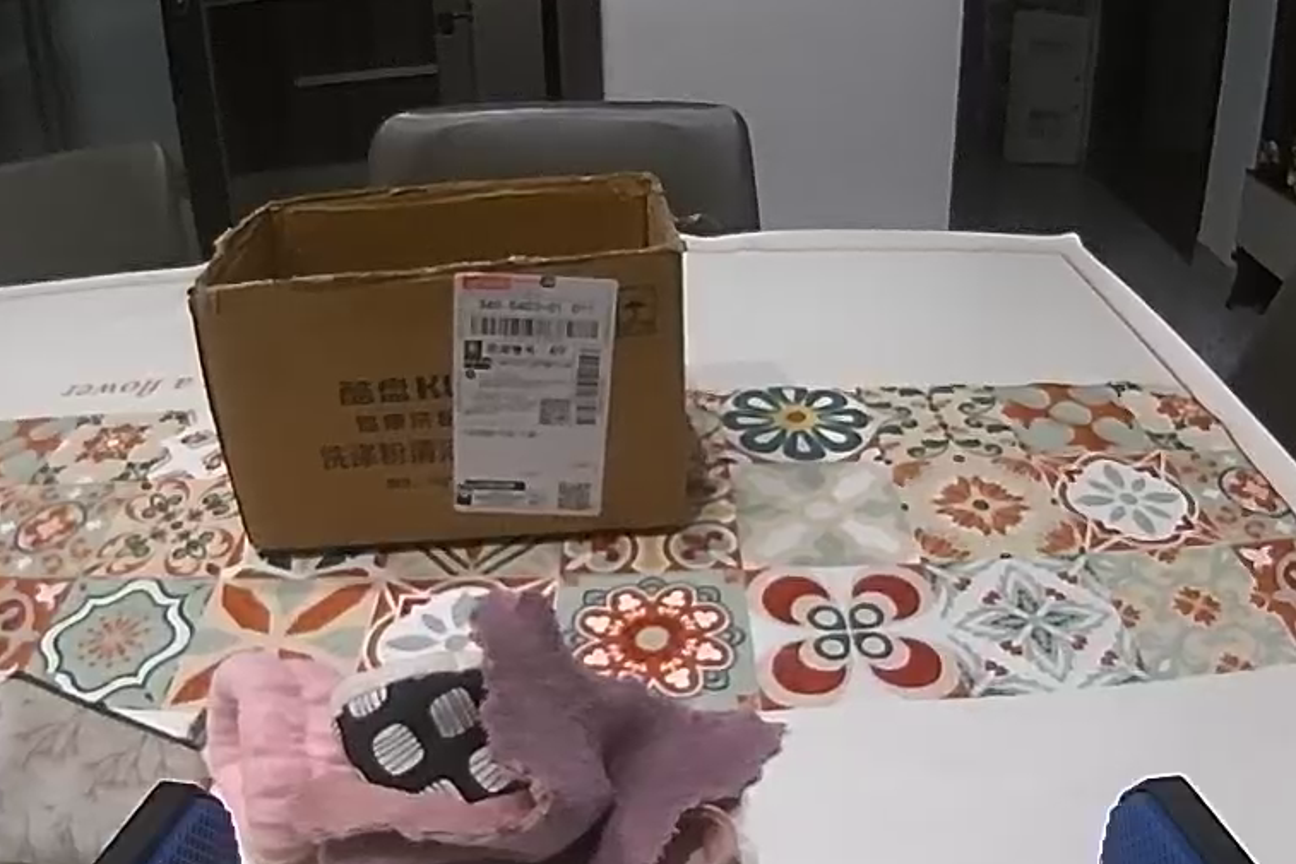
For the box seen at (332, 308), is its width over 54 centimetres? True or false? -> false
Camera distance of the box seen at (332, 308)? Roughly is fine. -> approx. 45 centimetres
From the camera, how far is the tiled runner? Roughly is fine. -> approx. 53 centimetres
